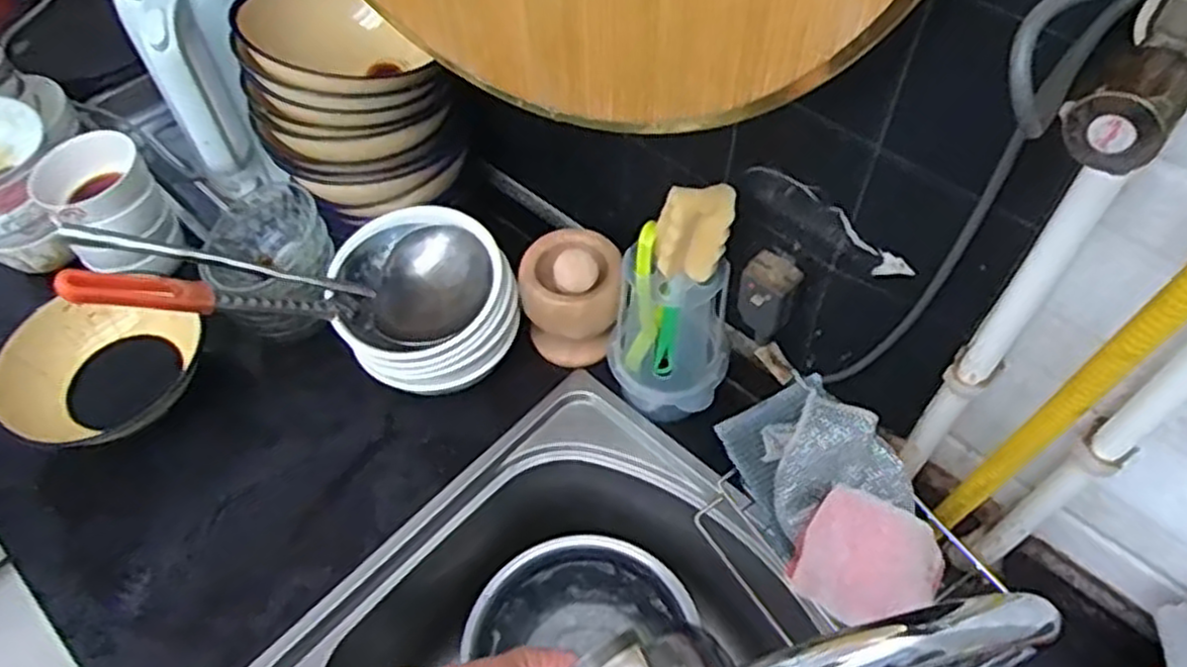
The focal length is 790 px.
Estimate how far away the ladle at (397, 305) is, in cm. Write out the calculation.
Edge pixels: (54, 286), (491, 286)
Actual size ≈ 39.2 cm
Size in pixels = 491 - 54 = 437 px
Depth = focal length · actual size / size in pixels = 790 · 39.2 / 437 = 70.9 cm
